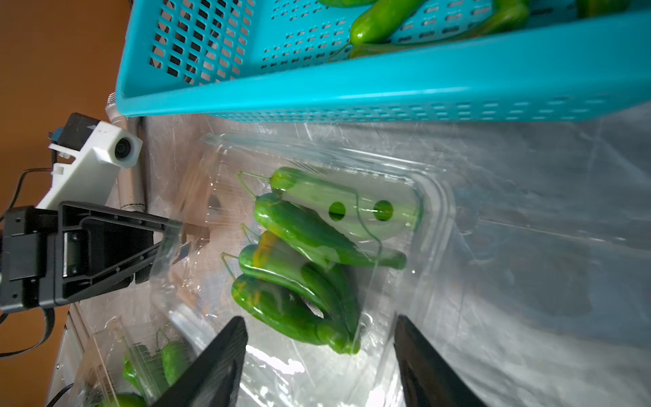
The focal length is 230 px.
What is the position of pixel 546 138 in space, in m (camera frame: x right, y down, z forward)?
(0.126, -0.031, 0.126)

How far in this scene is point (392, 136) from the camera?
0.562 ft

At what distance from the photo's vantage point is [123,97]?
0.185 metres

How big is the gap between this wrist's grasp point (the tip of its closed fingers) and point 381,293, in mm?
80

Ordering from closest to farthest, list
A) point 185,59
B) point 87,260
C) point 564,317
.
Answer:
point 564,317 < point 87,260 < point 185,59

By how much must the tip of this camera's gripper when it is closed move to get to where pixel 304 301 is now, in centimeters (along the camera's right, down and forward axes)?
(-1.0, 1.7, 6.6)

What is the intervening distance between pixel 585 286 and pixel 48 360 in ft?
2.843

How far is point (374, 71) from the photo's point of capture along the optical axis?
0.233 feet

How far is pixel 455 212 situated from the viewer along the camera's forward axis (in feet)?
0.473

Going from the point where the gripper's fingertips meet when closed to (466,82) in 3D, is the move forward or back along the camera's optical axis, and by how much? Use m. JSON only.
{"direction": "back", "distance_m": 0.038}

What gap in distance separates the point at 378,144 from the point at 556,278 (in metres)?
0.124

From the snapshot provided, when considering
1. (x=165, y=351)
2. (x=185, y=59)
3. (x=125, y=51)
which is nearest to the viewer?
(x=125, y=51)

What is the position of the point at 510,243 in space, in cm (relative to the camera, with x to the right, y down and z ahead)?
(10.8, 2.3, 12.8)

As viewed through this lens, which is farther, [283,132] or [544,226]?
[283,132]

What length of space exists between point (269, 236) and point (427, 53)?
0.141 metres

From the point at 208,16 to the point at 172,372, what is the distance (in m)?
0.344

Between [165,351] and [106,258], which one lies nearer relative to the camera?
[106,258]

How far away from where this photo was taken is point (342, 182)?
188mm

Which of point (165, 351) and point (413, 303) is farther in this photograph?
point (165, 351)

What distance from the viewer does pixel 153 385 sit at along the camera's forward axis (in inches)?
8.66

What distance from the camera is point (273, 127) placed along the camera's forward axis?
24.0 centimetres

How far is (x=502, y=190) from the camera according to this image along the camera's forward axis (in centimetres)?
13.3

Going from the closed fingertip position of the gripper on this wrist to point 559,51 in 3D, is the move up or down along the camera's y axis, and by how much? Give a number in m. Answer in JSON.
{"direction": "up", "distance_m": 0.081}

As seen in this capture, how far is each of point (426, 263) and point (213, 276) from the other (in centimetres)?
22.4

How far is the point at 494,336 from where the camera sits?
0.414 feet

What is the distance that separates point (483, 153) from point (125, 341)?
0.371 meters

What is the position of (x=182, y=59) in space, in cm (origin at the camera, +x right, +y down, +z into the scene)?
(-12.9, -12.3, 21.6)
